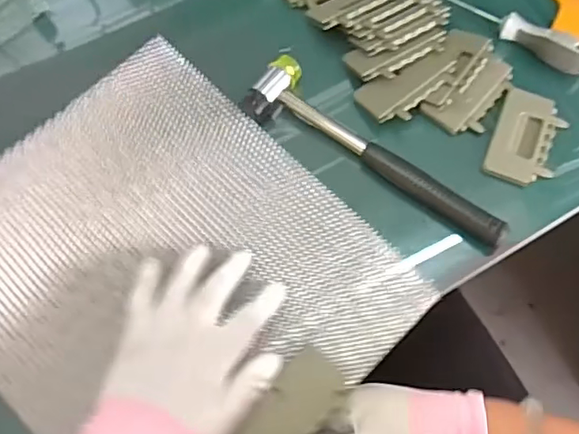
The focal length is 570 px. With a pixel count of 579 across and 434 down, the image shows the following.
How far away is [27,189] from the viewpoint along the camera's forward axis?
1.610 ft

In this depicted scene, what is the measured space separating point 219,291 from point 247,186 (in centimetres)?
9.7

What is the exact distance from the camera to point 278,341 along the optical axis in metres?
0.418

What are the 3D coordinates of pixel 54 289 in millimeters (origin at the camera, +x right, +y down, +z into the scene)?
(-174, 56, 454)

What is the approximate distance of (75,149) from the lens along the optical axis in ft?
1.654

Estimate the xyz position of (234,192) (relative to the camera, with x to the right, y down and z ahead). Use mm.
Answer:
(-43, -19, 478)

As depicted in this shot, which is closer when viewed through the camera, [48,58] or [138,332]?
[138,332]

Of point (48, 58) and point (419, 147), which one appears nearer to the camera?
point (419, 147)

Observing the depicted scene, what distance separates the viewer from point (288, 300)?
1.420ft

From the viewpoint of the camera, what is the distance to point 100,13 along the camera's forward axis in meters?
1.234

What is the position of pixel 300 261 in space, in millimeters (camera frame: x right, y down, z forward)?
(9, 35, 448)

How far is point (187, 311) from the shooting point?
41.4cm

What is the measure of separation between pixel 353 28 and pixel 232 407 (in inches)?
12.89

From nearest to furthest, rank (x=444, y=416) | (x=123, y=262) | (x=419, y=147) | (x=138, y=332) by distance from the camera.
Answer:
1. (x=444, y=416)
2. (x=138, y=332)
3. (x=123, y=262)
4. (x=419, y=147)

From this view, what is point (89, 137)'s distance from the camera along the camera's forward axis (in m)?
0.506

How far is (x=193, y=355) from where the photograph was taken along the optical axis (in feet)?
1.294

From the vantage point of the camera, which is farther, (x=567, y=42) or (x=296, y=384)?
(x=567, y=42)

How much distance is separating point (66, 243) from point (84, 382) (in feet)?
0.361

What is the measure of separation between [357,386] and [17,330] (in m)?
0.248

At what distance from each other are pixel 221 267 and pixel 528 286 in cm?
91.1

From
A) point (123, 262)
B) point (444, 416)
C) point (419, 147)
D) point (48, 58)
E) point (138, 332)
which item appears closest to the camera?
point (444, 416)

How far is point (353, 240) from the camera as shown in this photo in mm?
450

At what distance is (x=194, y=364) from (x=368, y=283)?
140 mm
